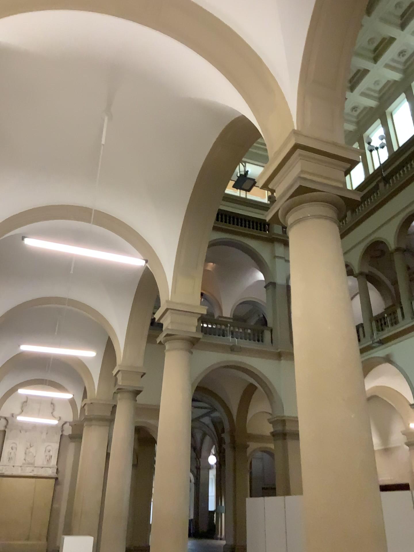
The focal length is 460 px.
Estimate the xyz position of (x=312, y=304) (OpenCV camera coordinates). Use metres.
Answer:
(0.85, 0.24, 3.76)

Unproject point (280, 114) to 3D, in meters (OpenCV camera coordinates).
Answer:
(0.72, -1.59, 4.59)

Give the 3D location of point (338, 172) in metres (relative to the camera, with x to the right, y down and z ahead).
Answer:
(1.24, -0.97, 4.39)

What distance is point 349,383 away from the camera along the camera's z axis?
3.46 m

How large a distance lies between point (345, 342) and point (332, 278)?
22.1 inches

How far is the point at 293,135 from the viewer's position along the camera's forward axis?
14.6ft

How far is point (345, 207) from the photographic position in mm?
4391

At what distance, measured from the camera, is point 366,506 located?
3.04 metres

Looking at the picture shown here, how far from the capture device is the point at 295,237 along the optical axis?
4.19 meters

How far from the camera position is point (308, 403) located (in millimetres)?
3436

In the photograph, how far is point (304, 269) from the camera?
156 inches

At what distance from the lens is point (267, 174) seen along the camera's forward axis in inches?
179

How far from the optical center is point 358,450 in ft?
10.6

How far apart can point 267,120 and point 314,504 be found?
3.41 meters
